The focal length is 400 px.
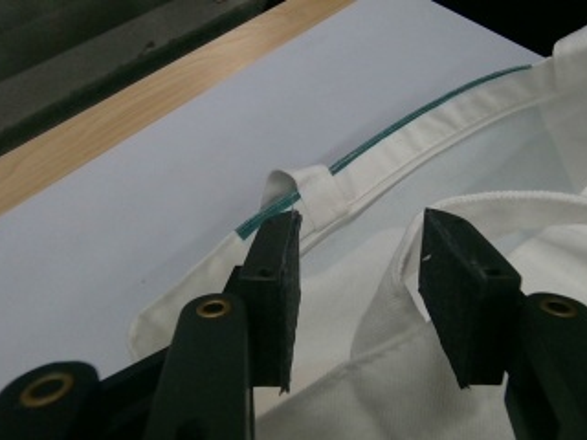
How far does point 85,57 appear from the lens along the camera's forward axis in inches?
52.32

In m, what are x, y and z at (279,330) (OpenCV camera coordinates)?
(-0.003, 0.022, 0.078)

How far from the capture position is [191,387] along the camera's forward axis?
0.054 meters

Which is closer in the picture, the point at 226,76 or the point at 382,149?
the point at 382,149

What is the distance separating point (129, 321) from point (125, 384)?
20.3 cm

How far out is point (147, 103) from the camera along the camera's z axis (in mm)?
380

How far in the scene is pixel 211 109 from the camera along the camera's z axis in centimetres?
34.6

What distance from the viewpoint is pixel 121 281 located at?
26.7cm

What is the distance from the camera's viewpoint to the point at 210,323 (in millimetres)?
68

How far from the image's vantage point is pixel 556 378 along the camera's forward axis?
5.3 cm

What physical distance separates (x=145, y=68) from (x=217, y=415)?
1.417m

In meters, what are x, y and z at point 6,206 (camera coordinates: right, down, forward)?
(-0.219, -0.011, 0.319)

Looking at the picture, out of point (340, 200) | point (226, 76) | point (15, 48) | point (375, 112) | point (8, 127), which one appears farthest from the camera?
point (15, 48)

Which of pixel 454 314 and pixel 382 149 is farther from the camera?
pixel 382 149

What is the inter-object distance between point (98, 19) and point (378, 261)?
157.5 cm

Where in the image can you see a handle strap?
[565, 215]

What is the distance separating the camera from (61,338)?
25.0 centimetres

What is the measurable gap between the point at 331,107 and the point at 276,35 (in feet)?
0.458
